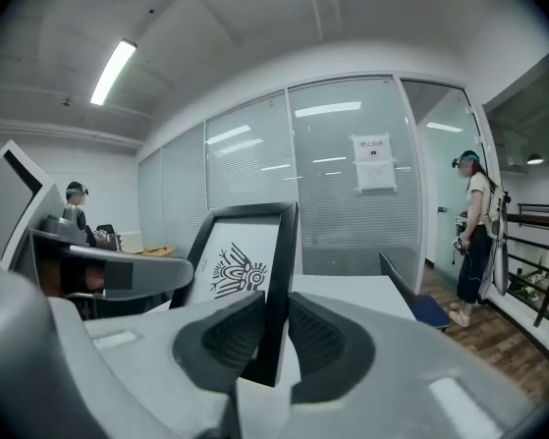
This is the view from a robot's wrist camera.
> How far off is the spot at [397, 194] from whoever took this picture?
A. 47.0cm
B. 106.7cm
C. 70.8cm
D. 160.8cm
B
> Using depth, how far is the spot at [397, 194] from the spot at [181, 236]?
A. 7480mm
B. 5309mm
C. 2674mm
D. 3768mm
C
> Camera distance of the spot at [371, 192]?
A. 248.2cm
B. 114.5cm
B
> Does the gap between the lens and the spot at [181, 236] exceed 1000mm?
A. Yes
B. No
A
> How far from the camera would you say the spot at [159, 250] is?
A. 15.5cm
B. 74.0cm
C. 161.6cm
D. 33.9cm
C
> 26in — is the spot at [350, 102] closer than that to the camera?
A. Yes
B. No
B
